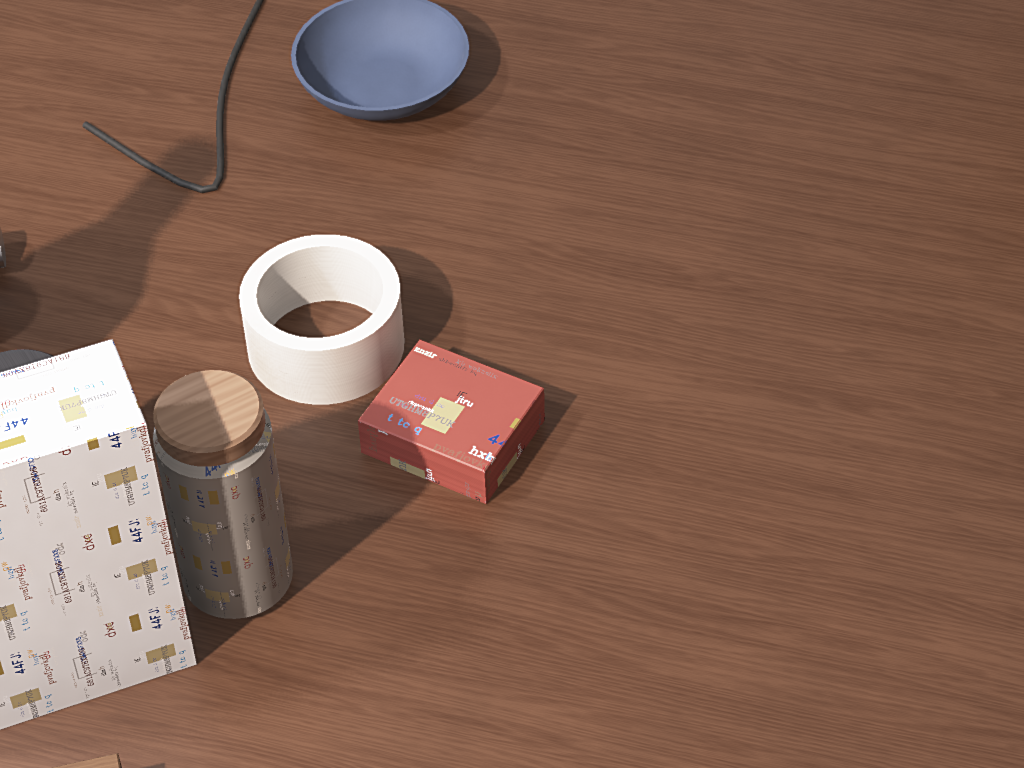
The estimated depth of the bowl @ <380, 57> from the camera is 1.68 m.
The jar @ <222, 493> lies at roughly 1.29 m from the camera.
From the viewpoint of this photo, the box @ <452, 421> is 1.43 m away.
The point at <330, 270> is at a depth of 1.52 m.
In this photo, of the point at <255, 481> and the point at <979, 238>, the more distant one is the point at <979, 238>.
